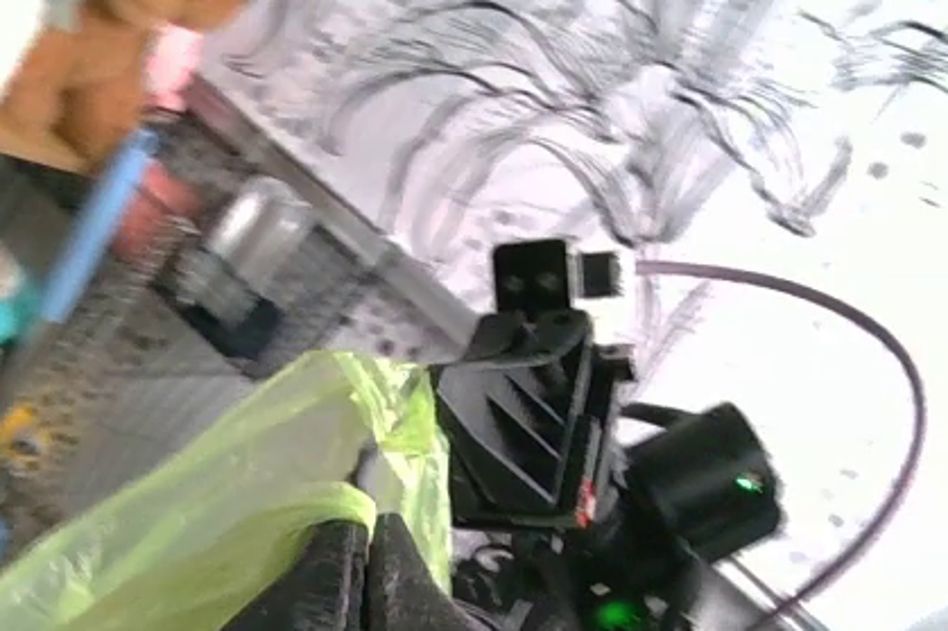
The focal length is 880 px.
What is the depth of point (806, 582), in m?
0.787
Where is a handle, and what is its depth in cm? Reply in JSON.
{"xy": [100, 211], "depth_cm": 62.4}
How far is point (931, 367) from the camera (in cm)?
74.2
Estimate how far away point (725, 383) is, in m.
0.788
